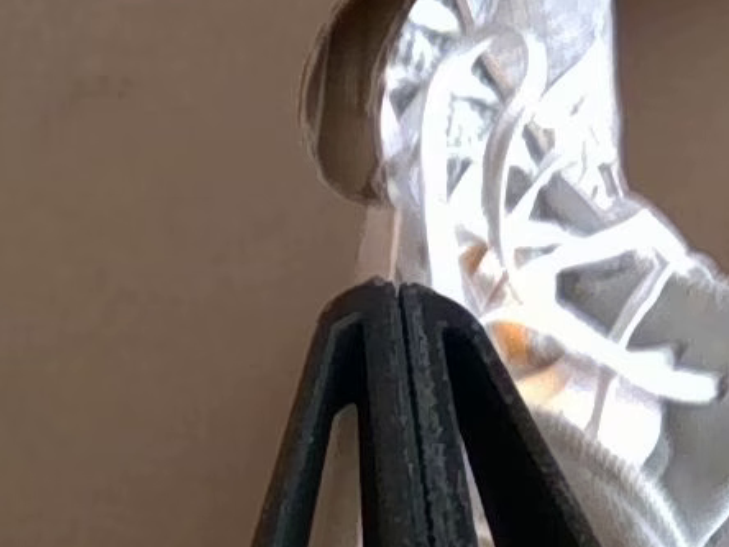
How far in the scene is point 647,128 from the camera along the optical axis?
37.6 centimetres

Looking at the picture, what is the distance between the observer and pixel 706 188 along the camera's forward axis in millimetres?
367

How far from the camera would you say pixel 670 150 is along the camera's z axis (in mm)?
372

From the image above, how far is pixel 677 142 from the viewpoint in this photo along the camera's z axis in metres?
0.37

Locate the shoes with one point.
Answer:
[565, 155]

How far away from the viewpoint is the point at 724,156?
36.6 cm

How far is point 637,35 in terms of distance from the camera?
1.243ft
